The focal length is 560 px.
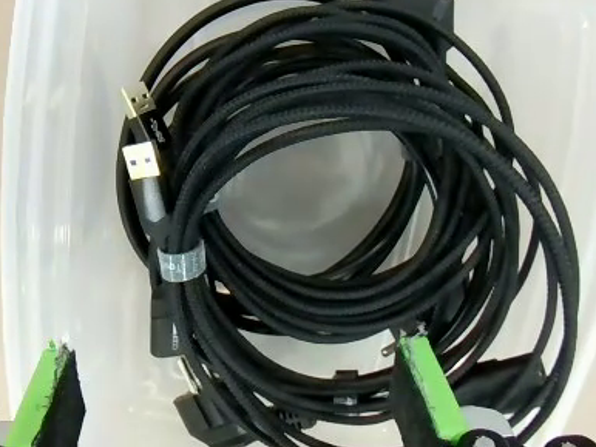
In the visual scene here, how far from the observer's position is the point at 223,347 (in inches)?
8.09

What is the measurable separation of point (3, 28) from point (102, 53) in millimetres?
68

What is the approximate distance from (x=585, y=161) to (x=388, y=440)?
19.7 cm

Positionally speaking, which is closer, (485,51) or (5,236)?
(5,236)

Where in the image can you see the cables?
(360, 231)

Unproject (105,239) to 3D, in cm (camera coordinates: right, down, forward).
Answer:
(-9.0, 0.8, 25.2)

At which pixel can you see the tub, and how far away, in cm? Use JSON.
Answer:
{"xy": [53, 107], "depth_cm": 15.8}

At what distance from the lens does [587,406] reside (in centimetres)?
35.4

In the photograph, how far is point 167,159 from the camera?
20.4 centimetres

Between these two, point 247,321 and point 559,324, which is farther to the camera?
point 247,321

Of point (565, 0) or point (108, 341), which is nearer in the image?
point (565, 0)

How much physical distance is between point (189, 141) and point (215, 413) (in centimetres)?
12.5

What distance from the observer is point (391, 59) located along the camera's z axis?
8.56 inches

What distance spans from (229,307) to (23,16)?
147 millimetres

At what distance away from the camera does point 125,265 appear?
26.5 cm

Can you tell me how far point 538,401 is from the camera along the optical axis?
19.4 cm

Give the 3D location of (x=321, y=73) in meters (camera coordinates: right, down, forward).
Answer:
(0.009, -0.052, 0.189)

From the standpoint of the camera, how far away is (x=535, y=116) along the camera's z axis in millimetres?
260

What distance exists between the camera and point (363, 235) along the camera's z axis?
28.4cm
